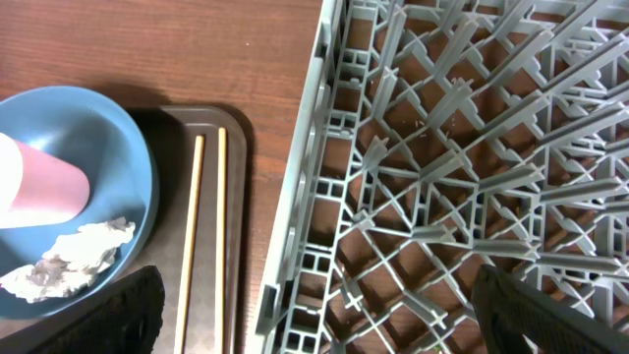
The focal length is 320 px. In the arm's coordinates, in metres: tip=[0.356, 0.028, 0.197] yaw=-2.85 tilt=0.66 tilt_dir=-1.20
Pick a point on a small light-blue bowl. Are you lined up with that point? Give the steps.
Small light-blue bowl: pixel (62, 118)
Spot straight below the gripper: (325, 265)
Error right in the picture ≈ -0.259 m
Error up in the picture ≈ 0.138 m
Picture right, in the arm's axes = (cos(yaw), sin(yaw)) = (cos(-2.85), sin(-2.85)) = (-0.958, -0.287)
Picture up, in the arm's axes = (-sin(yaw), cos(yaw)) = (0.287, -0.958)
Move = error right × picture right + error up × picture up = -0.259 × (-0.958, -0.287) + 0.138 × (0.287, -0.958) = (0.288, -0.058) m
Target = tip + move = (0.356, 0.028) + (0.288, -0.058) = (0.644, -0.030) m
Length of the move = √(0.288² + (-0.058)²) = 0.294 m
Lined up (within 0.02 m)? 0.294 ≥ 0.02, so no
